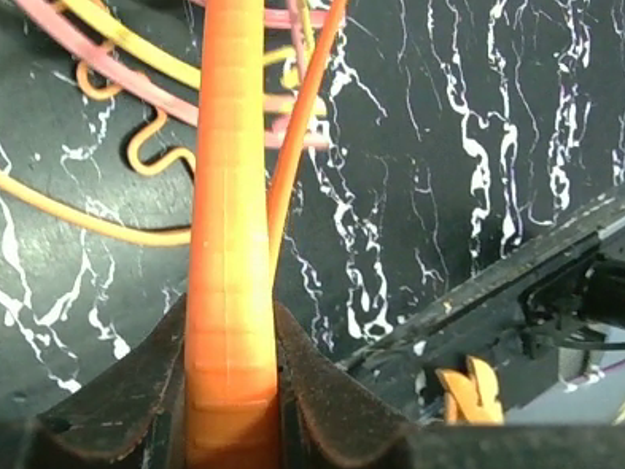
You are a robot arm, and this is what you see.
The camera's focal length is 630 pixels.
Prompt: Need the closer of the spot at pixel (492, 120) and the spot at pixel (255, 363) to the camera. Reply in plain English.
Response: The spot at pixel (255, 363) is in front.

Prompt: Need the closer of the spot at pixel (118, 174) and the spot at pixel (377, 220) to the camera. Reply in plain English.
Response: The spot at pixel (118, 174) is in front.

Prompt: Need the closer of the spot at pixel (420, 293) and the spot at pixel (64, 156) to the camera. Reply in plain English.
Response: The spot at pixel (64, 156) is in front.

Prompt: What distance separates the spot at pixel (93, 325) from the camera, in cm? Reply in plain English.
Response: Its depth is about 32.9 centimetres.

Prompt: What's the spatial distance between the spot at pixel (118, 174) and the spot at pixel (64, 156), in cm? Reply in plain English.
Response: I'd say 3.0 centimetres.

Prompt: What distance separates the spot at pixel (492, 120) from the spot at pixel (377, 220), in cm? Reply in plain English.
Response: Best guess: 13.7 centimetres.

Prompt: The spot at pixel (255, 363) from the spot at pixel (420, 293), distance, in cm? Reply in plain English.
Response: Roughly 40.6 centimetres.

